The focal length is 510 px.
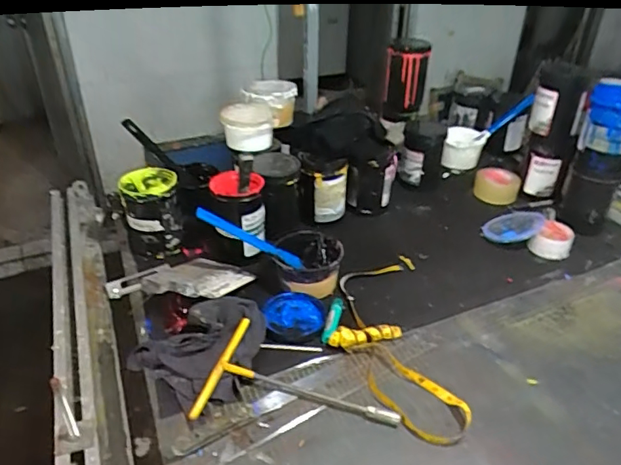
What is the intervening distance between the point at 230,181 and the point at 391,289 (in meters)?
0.36

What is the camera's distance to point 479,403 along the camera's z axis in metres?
0.74

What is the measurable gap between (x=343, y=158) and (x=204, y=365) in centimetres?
50.5

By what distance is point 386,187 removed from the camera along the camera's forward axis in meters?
1.16

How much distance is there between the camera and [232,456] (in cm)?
68.2

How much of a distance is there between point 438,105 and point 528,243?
1536 millimetres

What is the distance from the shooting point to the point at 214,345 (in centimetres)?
80.4

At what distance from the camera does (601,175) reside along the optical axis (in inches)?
39.92

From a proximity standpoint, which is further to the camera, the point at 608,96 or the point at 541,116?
the point at 541,116

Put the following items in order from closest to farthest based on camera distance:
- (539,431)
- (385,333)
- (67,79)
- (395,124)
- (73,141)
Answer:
1. (539,431)
2. (385,333)
3. (395,124)
4. (67,79)
5. (73,141)

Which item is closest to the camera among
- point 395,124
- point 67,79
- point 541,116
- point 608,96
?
point 608,96

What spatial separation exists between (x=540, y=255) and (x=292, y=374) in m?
0.57

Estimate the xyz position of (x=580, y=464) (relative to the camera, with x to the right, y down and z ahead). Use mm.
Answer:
(357, 308, 664)

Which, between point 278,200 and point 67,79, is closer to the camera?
point 278,200

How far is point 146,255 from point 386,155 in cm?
53.1

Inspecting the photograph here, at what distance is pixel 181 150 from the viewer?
1.95 meters

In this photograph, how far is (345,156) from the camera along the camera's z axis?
105.9cm

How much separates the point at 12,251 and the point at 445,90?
6.305 ft

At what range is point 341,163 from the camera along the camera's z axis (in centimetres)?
106.7

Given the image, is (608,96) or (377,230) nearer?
(608,96)

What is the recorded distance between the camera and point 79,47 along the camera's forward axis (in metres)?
1.54

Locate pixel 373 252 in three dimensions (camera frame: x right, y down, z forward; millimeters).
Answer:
(148, 47, 1196)

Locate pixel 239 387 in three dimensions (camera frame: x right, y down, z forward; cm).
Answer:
(-10.6, 23.2, 77.0)
